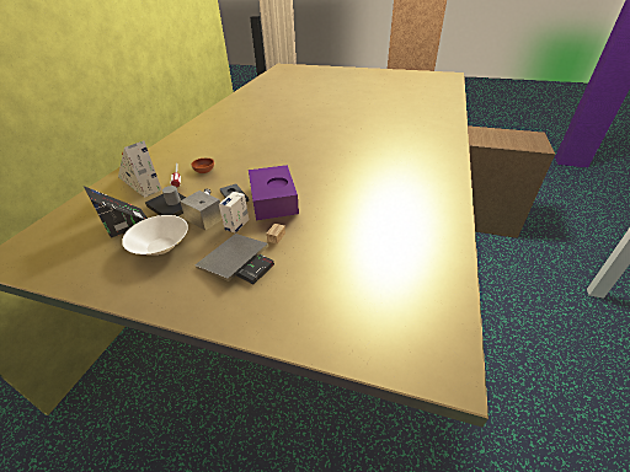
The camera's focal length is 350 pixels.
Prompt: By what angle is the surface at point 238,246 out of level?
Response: 8 degrees.

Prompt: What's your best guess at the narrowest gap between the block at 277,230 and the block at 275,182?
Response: 1.9 in.

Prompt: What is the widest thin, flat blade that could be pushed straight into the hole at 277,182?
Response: 1.9 in.

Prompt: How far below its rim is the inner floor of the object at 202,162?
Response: 0.6 in.

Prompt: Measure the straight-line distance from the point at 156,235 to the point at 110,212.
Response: 4.0 in.

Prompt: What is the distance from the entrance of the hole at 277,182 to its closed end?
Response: 0.3 in.

